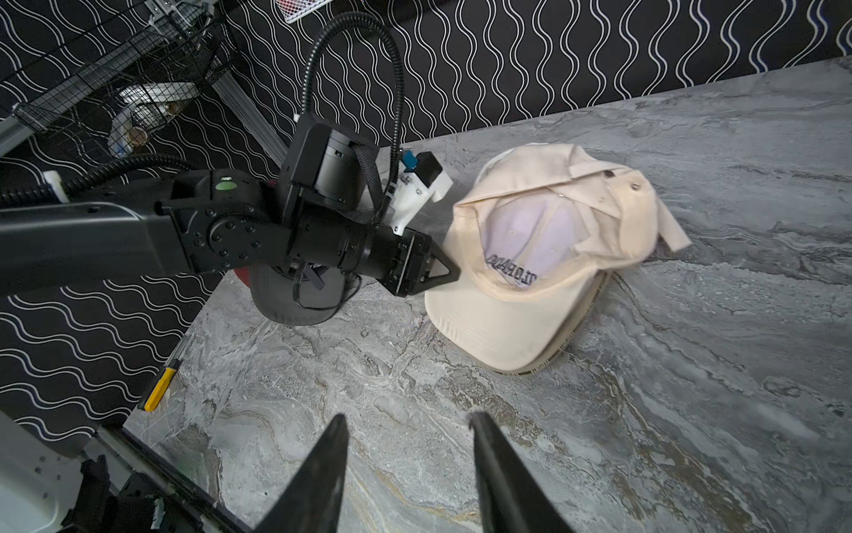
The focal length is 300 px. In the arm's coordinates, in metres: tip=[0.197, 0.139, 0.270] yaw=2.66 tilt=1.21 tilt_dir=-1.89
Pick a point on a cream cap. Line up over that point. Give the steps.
Cream cap: at (508, 318)
Spot straight below the gripper: (521, 502)
Gap right in the picture ≈ 0.026 m (as if seen from straight overhead; perspective puts the point's pixel left of the landing spot)
Gap up in the picture ≈ 0.133 m
Picture right, in the arm's axes = (cos(yaw), sin(yaw)) = (cos(2.66), sin(2.66)) = (-0.886, 0.463)
Picture up, in the arm's axes = (-sin(yaw), cos(yaw)) = (-0.463, -0.886)
Move = gap right * picture right + gap up * picture up = 0.026 * (-0.886, 0.463) + 0.133 * (-0.463, -0.886) = (-0.085, -0.106) m
Target = tip + move = (0.197, 0.139) + (-0.085, -0.106) = (0.112, 0.033) m
Length of the move = sqrt((-0.085)^2 + (-0.106)^2) = 0.136 m
Lined up before moving (within 0.02 m)? 0.136 >= 0.02, so no
